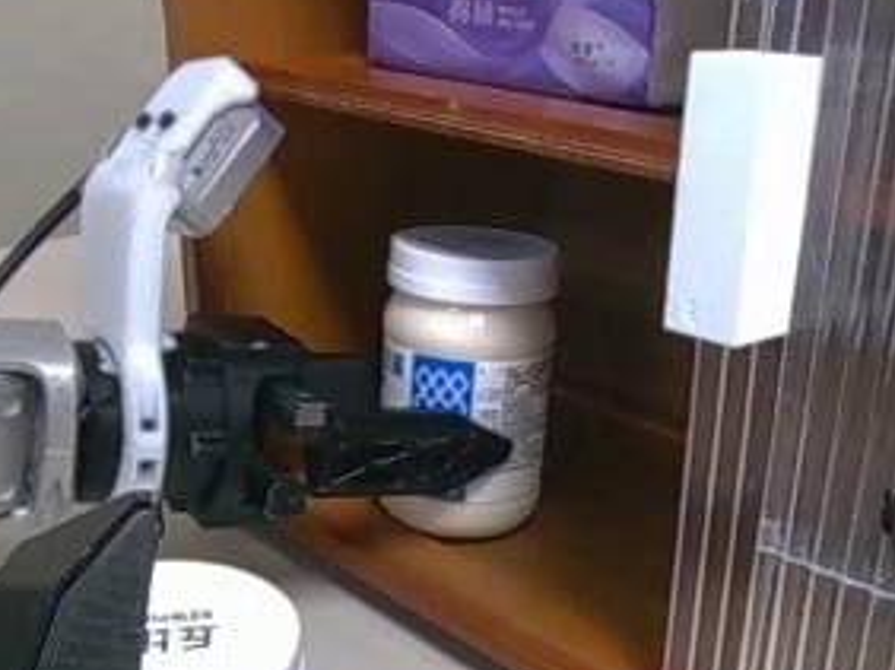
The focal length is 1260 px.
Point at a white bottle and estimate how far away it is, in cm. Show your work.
Pixel: (474, 287)
Edges: (384, 377), (552, 388)
Size in pixels = √((552 - 384)² + (388 - 377)²) = 168 px
True size ≈ 5.2 cm
Depth = focal length · true size / size in pixels = 1260 · 5.2 / 168 = 39.0 cm
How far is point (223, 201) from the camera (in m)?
0.351
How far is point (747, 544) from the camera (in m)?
0.282
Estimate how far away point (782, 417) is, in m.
0.267
